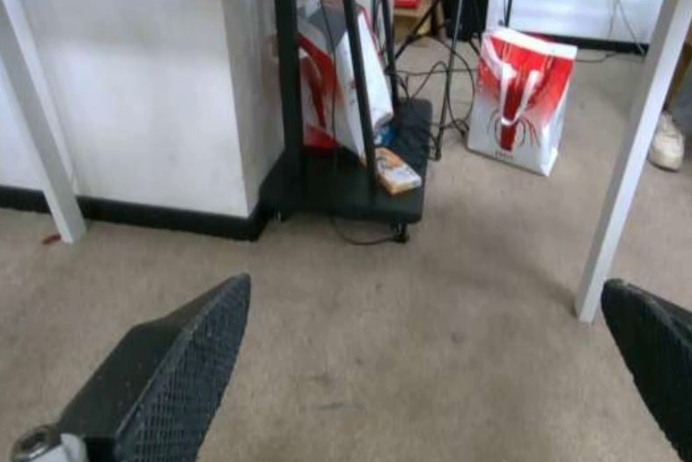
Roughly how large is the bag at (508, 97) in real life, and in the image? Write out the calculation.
True size ≈ 28.2 cm
Edge pixels: (476, 92), (564, 108)
Apparent size = √((564 - 476)² + (108 - 92)²) = 89 px
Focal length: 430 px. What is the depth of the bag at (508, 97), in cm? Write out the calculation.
Distance = focal length × true size / apparent size = 430 × 28.2 / 89 = 136.2 cm
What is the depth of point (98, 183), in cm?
105.1
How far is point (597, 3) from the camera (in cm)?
255.7
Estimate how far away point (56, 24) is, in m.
0.888
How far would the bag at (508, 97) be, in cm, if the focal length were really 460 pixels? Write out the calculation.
Distance = focal length × true size / apparent size = 460 × 28.2 / 89 = 145.8 cm
